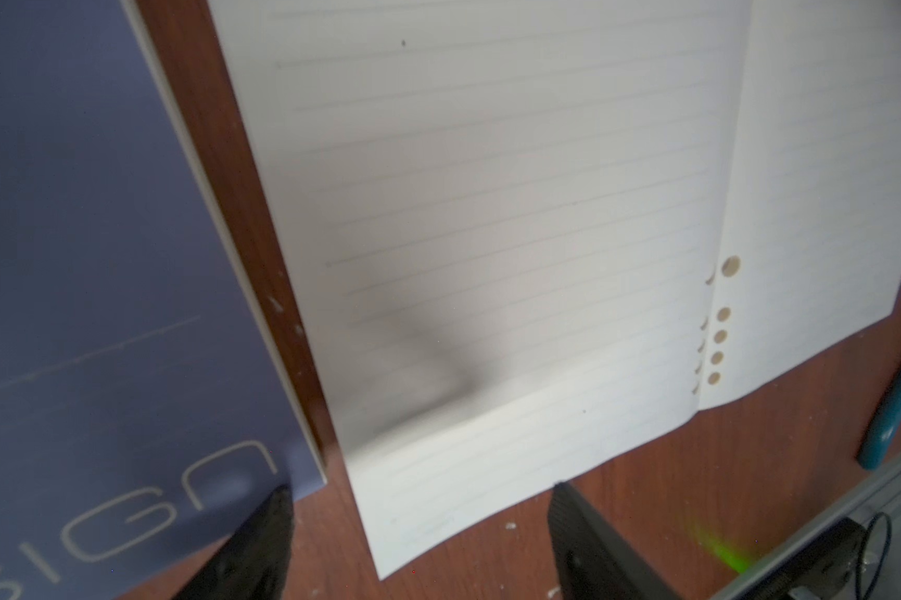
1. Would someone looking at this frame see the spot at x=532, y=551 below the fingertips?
Yes.
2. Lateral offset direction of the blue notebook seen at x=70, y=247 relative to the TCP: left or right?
Left for the blue notebook seen at x=70, y=247.
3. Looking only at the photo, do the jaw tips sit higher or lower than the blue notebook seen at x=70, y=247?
The jaw tips are lower in the photo.
